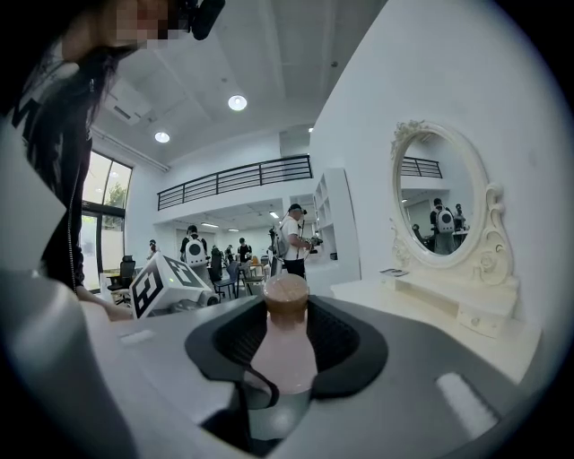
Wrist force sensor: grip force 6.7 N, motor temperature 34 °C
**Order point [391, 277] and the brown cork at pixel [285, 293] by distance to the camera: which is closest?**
The brown cork at pixel [285, 293]

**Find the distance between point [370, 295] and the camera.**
Approx. 62.0 cm

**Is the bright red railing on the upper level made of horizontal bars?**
Yes, but it's black, not red.

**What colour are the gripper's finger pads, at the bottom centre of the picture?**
Black

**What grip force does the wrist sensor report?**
6.7 N

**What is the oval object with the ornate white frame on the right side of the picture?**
Mirror

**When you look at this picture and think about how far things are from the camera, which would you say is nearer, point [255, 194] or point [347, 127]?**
Point [347, 127]

